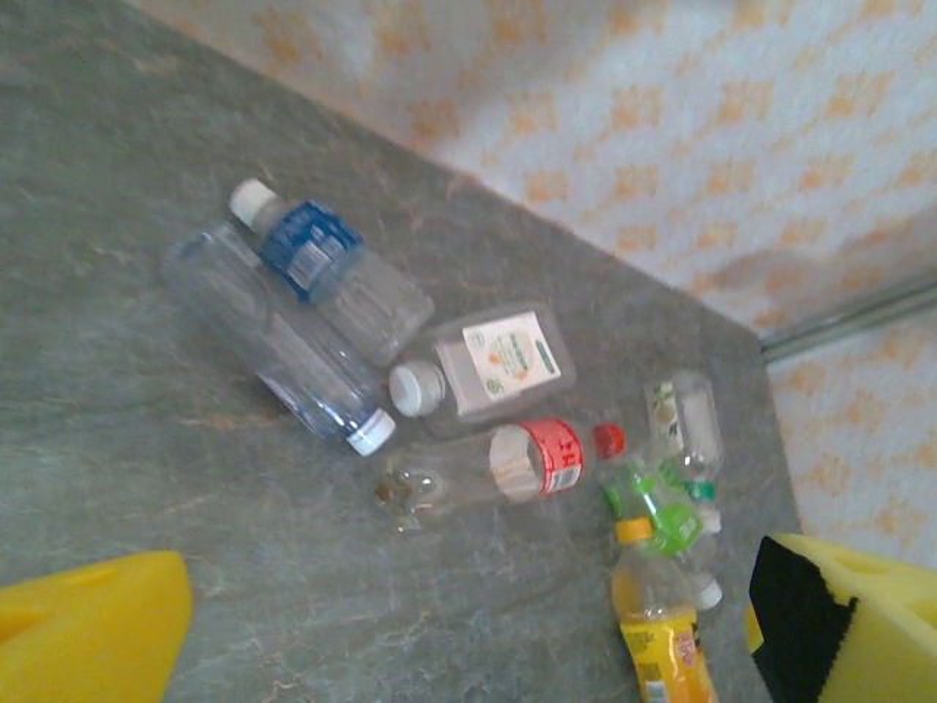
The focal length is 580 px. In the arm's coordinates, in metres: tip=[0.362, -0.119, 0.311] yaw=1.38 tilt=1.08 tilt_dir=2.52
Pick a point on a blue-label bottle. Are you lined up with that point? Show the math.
Blue-label bottle: pixel (330, 270)
Spot straight below the gripper: (138, 622)
Offset right in the image: about 0.058 m
Offset up in the image: about 0.216 m
Image right, in the arm's axes = (cos(yaw), sin(yaw)) = (cos(1.38), sin(1.38)) = (0.190, 0.982)
Image up, in the arm's axes = (-sin(yaw), cos(yaw)) = (-0.982, 0.190)
Move = offset right * image right + offset up * image up = 0.058 * (0.190, 0.982) + 0.216 * (-0.982, 0.190) = (-0.201, 0.098) m
Goal = tip + move = (0.362, -0.119) + (-0.201, 0.098) = (0.161, -0.021) m
Length of the move = sqrt((-0.201)^2 + 0.098^2) = 0.224 m
Lined up (within 0.02 m)? 0.224 >= 0.02, so no
